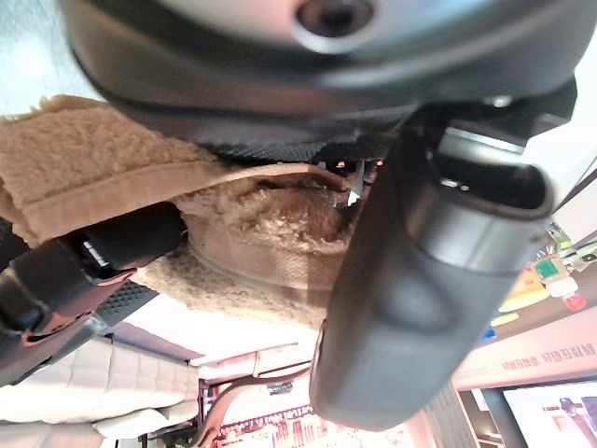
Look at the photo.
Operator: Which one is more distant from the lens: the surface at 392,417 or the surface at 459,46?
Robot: Comparing the surface at 392,417 with the surface at 459,46, the object at greater depth is the surface at 392,417.
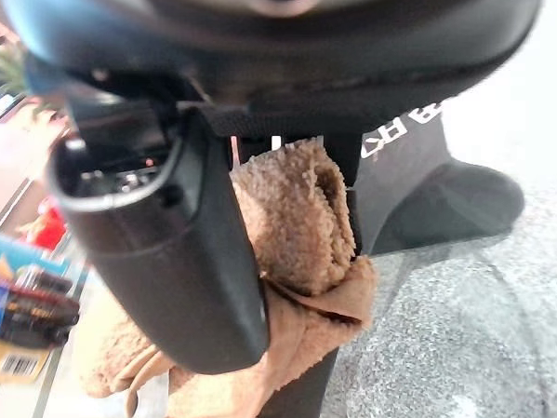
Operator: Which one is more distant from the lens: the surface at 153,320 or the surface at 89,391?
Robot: Comparing the surface at 153,320 with the surface at 89,391, the object at greater depth is the surface at 89,391.
